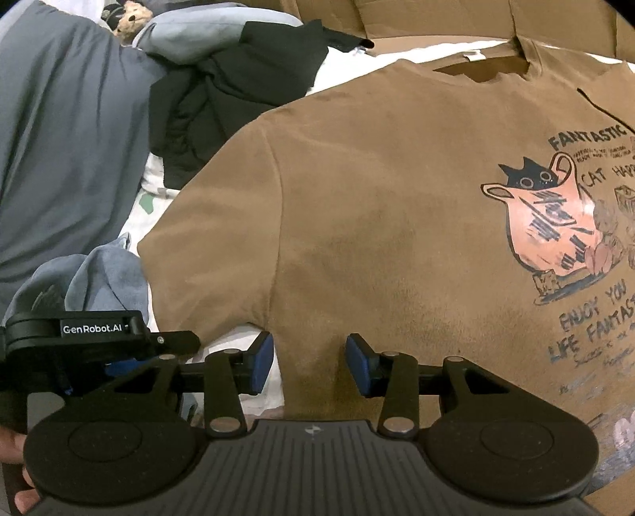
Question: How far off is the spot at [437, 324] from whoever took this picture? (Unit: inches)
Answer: About 5.9 inches.

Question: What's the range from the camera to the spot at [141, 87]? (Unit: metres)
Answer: About 0.300 metres.

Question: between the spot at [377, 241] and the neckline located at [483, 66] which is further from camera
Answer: The neckline located at [483, 66].

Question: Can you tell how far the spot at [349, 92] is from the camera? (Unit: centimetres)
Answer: About 26.2 centimetres.

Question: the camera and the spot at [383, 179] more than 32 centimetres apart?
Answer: No.

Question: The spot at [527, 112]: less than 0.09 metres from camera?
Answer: No.

